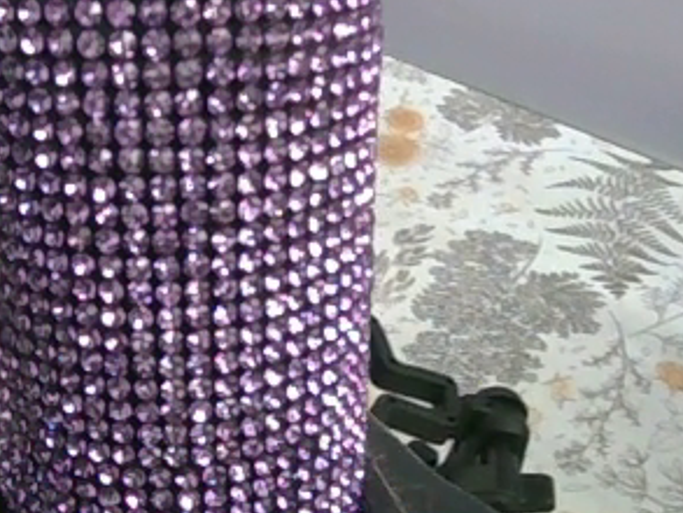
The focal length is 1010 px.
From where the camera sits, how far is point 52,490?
0.293 ft

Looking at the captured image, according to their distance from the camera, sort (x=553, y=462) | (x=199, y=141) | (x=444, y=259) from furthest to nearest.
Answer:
1. (x=444, y=259)
2. (x=553, y=462)
3. (x=199, y=141)

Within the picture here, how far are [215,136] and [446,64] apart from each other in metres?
0.834

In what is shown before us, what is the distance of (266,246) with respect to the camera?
0.082m

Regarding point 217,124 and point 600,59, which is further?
point 600,59

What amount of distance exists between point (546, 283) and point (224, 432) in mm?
560

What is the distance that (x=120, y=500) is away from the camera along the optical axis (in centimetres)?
8.7

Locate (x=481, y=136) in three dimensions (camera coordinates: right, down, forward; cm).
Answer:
(9.8, -8.6, 74.7)

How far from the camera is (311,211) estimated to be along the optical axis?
84 millimetres

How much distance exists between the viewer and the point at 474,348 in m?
0.580

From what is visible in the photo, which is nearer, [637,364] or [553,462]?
[553,462]

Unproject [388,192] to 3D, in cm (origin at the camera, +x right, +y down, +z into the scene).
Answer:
(2.9, -4.3, 68.6)

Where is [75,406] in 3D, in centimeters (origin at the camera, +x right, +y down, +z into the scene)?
(-2.3, 1.3, 8.5)

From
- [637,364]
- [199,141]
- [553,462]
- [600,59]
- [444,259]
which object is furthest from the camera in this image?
[600,59]

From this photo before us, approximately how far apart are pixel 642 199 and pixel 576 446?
9.25 inches

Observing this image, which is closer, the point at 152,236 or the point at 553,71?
the point at 152,236

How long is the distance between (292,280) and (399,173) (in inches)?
24.50

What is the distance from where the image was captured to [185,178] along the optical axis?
0.254 ft

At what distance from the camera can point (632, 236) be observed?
2.212 ft

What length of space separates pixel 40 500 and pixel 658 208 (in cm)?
65.7

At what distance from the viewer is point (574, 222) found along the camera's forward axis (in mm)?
680

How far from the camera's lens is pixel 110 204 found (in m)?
0.078
